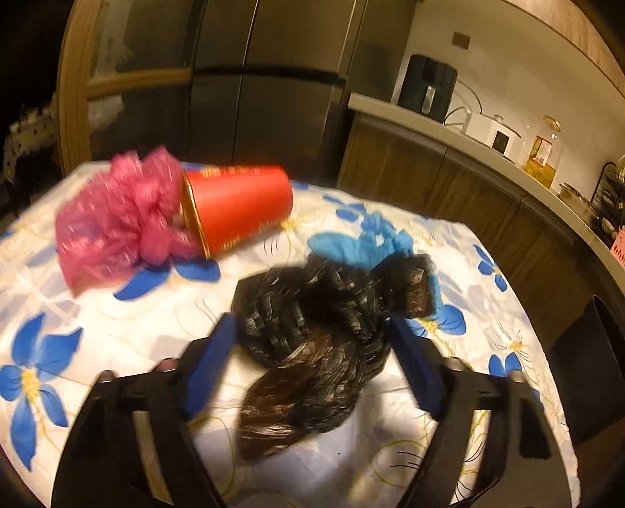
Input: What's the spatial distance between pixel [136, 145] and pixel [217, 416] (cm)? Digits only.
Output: 122.4
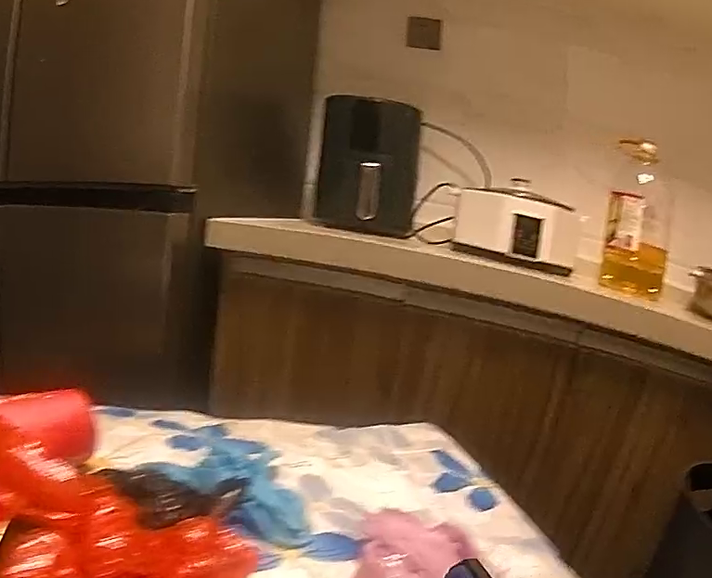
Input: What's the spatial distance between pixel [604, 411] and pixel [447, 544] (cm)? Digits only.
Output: 69.3
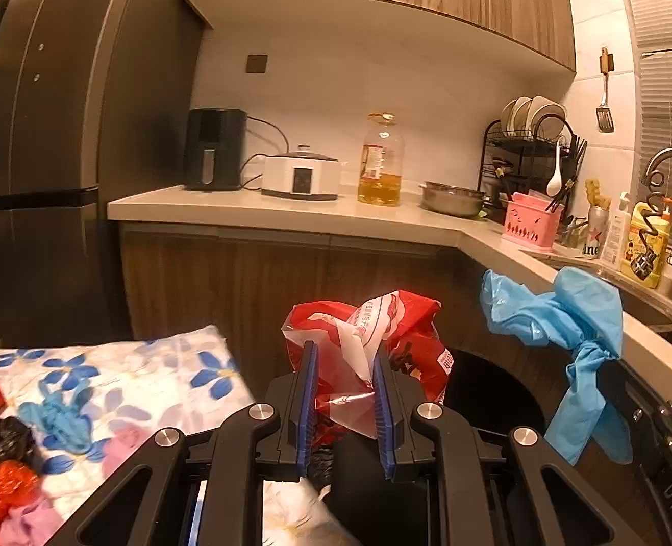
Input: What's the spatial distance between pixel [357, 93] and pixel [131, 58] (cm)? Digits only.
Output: 90.0
